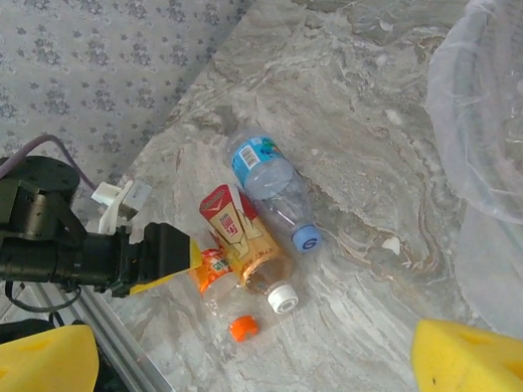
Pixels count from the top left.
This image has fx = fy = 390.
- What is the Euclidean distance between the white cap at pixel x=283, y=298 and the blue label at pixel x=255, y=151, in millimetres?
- 191 millimetres.
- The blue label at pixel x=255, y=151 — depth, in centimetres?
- 51.1 centimetres.
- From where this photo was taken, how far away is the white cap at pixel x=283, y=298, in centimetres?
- 42.3 centimetres.
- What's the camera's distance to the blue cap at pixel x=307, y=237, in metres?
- 0.447 metres.
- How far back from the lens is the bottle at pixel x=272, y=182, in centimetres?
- 49.4 centimetres.
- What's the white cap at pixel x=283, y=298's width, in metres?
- 0.029 metres.
